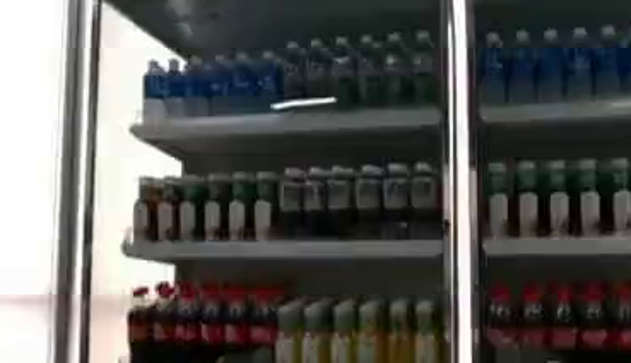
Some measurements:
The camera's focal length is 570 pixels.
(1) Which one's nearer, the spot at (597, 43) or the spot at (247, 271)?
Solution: spot at (597, 43)
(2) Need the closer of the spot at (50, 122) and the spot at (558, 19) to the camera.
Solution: spot at (558, 19)
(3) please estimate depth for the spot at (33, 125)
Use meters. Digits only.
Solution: 2.55
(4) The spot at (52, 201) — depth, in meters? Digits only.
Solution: 2.47
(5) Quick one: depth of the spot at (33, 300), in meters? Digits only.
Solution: 2.42
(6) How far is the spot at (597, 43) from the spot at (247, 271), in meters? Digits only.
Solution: 1.22
